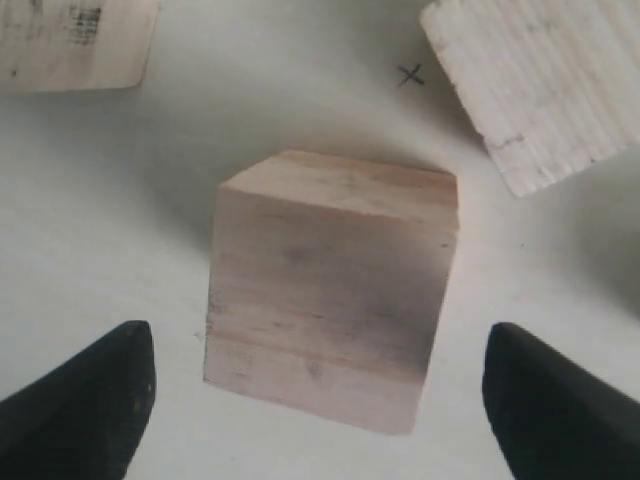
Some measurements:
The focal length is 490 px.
the surface at (x=380, y=446) camera depth: 208 millimetres
the surface at (x=103, y=435) camera depth: 94 millimetres
the surface at (x=179, y=45) camera depth: 180 millimetres
the surface at (x=508, y=230) camera depth: 168 millimetres
the surface at (x=449, y=440) camera depth: 198 millimetres
the surface at (x=114, y=211) camera depth: 208 millimetres
estimated depth of the surface at (x=409, y=80): 163 millimetres
line length the surface at (x=449, y=440) to the surface at (x=508, y=230): 90 millimetres
